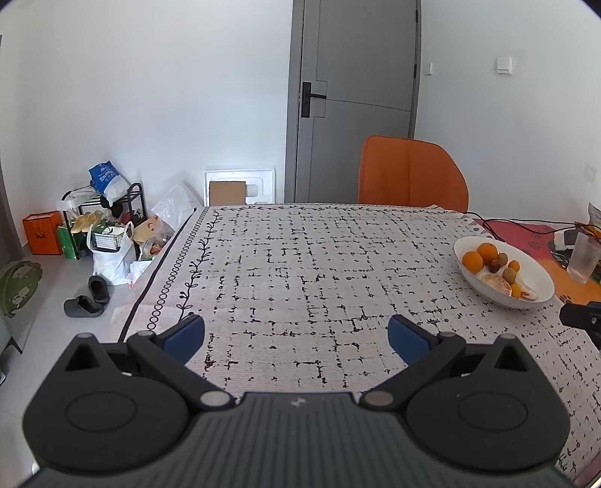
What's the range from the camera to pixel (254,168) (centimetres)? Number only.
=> 175.9
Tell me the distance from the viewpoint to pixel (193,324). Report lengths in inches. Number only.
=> 4.5
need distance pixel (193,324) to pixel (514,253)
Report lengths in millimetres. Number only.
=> 555
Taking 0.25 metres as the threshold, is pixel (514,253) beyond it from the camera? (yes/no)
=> yes
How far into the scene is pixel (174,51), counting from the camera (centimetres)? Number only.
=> 130.9
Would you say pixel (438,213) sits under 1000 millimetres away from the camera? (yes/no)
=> yes
